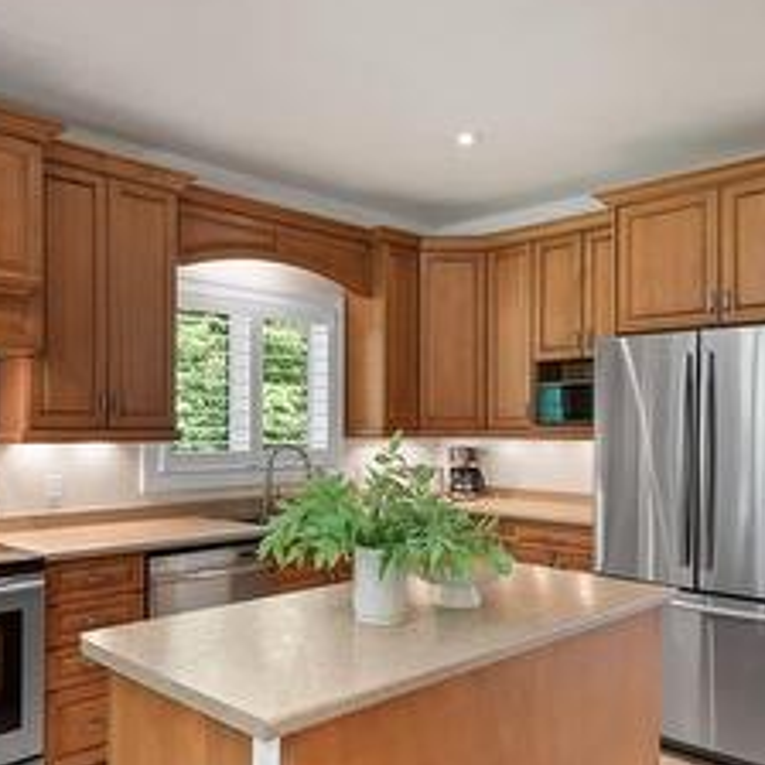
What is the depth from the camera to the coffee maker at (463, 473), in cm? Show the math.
Opposite edges: (465, 444), (465, 496)
Physical size across the view ≈ 33.4 cm
Apparent size = 496 - 444 = 52 px
Focal length ≈ 830 px
Depth = focal length · physical size / apparent size = 830 · 33.4 / 52 = 533.1 cm
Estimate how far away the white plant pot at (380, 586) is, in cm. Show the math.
Opposite edges: (380, 550), (380, 626)
Physical size across the view ≈ 18.4 cm
Apparent size = 626 - 550 = 76 px
Depth = focal length · physical size / apparent size = 830 · 18.4 / 76 = 200.9 cm
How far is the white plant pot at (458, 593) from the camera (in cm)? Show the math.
Opposite edges: (428, 595), (482, 595)
Physical size across the view ≈ 14.0 cm
Apparent size = 482 - 428 = 54 px
Depth = focal length · physical size / apparent size = 830 · 14.0 / 54 = 215.2 cm
